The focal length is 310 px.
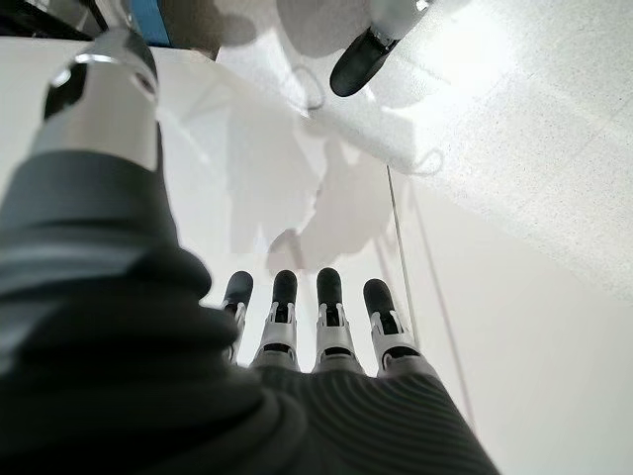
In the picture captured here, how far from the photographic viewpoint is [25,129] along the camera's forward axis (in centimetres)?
21.6

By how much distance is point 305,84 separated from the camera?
0.635 metres

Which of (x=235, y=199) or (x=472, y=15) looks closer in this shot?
(x=235, y=199)

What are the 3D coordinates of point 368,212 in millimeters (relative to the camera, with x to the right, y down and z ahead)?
(94, -9, 399)

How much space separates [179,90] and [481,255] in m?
0.480

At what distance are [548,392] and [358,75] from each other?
529 millimetres

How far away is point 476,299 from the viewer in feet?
1.150

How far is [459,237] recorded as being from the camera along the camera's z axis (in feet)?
1.605

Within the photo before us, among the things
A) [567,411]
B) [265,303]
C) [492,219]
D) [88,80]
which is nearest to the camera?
[88,80]

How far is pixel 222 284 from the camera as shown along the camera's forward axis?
0.195 m

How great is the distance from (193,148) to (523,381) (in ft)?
1.185

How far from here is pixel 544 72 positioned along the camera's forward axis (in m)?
0.559

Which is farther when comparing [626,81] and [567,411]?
[626,81]

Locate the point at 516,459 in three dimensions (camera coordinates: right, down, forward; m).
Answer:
(0.139, 0.151, 0.200)

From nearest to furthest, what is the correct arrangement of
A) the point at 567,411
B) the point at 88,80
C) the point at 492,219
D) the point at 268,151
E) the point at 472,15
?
1. the point at 88,80
2. the point at 567,411
3. the point at 268,151
4. the point at 472,15
5. the point at 492,219

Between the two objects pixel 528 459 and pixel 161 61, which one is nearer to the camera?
pixel 528 459

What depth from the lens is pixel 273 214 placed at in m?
0.287

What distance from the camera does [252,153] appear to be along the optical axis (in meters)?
0.366

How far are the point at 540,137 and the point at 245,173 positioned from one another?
1.962 feet

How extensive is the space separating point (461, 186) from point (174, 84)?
58.3cm

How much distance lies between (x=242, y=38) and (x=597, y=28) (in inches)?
23.97

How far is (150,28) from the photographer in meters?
0.439

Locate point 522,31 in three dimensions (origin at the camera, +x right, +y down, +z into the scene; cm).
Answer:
(38.3, -31.8, 53.9)
